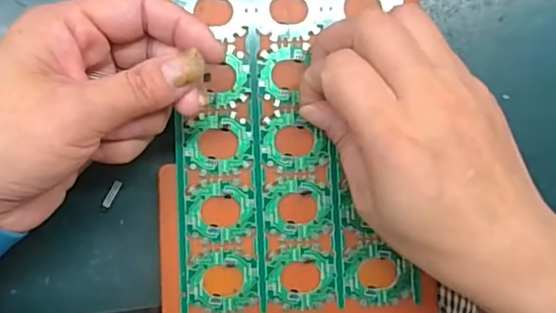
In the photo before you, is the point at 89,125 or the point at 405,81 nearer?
the point at 89,125

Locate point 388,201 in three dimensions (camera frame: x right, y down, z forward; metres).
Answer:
(0.044, 0.018, 0.227)

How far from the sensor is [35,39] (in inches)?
7.65

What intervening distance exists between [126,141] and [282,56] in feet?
0.306

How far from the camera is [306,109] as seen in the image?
0.847 feet

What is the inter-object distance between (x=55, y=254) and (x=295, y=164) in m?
0.133

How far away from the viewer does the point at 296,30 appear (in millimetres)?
275

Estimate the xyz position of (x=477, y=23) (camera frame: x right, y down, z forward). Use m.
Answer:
(0.110, -0.075, 0.307)

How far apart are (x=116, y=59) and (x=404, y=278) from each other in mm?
179

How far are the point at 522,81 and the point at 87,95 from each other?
0.781 ft

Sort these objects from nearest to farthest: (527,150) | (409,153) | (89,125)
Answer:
(89,125) → (409,153) → (527,150)

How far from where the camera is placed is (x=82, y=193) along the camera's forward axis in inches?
10.77

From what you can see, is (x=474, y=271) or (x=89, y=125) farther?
(x=474, y=271)

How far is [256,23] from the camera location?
0.272 meters

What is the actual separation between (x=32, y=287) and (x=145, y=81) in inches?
5.36

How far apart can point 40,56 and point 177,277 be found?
0.128 metres

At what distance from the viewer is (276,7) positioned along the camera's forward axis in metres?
0.274

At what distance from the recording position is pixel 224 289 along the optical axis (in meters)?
0.270

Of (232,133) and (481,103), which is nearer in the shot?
(481,103)

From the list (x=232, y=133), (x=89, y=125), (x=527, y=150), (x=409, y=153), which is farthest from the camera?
(x=527, y=150)

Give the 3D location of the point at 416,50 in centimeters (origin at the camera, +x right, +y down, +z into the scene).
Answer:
(5.9, -4.5, 23.4)

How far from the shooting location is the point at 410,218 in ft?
0.743

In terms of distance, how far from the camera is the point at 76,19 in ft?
0.669
